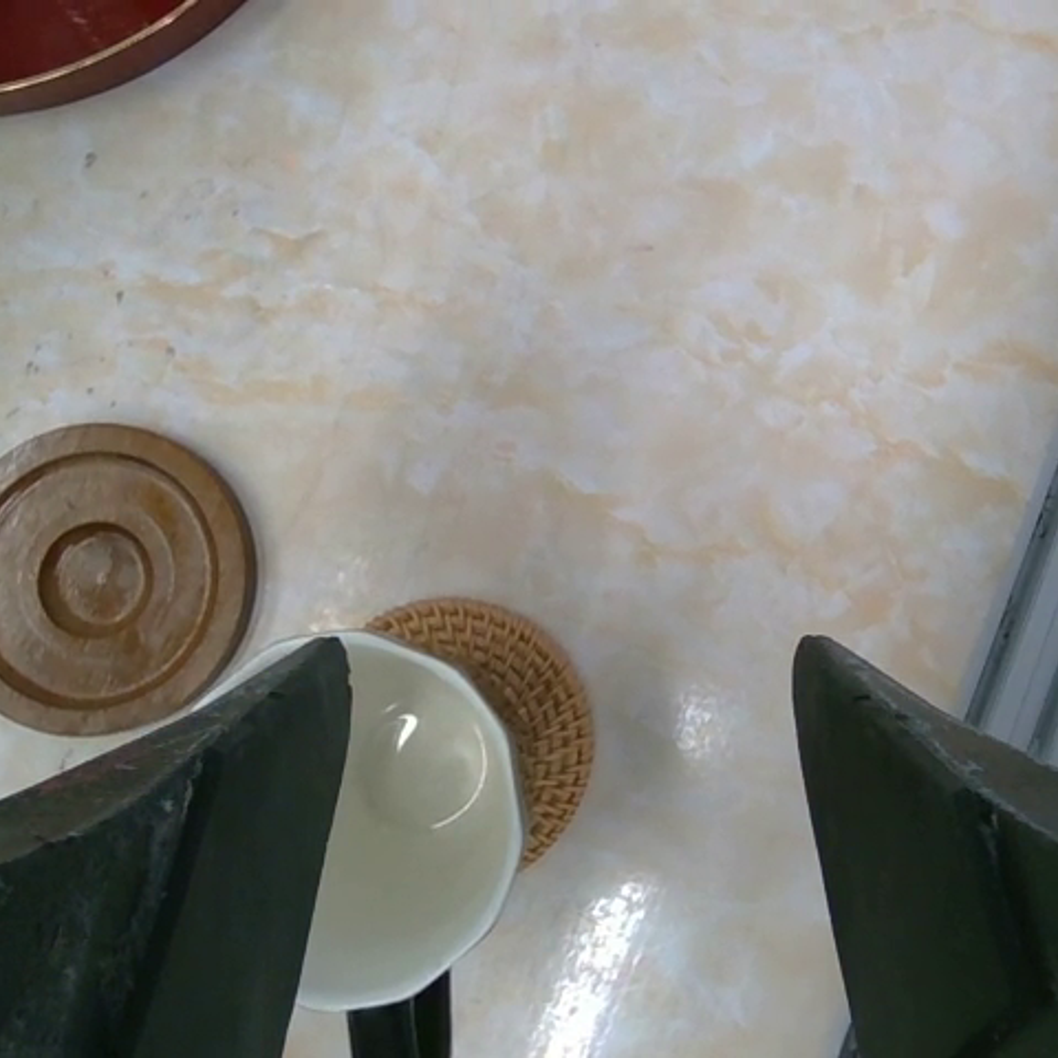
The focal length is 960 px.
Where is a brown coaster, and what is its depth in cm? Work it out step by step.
Position in the image: (98, 560)
Edges: (94, 426), (94, 732)
Apparent span = 732 − 426 = 306 px
Physical span ≈ 10.7 cm
Distance from the camera = focal length × physical span ÷ apparent span = 960 × 10.7 ÷ 306 = 33.6 cm
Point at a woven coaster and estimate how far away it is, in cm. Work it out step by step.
Position in the image: (488, 640)
Edges: (439, 600), (576, 808)
Apparent span = √((576 − 439)² + (808 − 600)²) = 249 px
Physical span ≈ 8.7 cm
Distance from the camera = focal length × physical span ÷ apparent span = 960 × 8.7 ÷ 249 = 33.5 cm
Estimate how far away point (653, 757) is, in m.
0.334
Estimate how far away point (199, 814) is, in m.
0.090
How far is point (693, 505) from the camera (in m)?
0.346
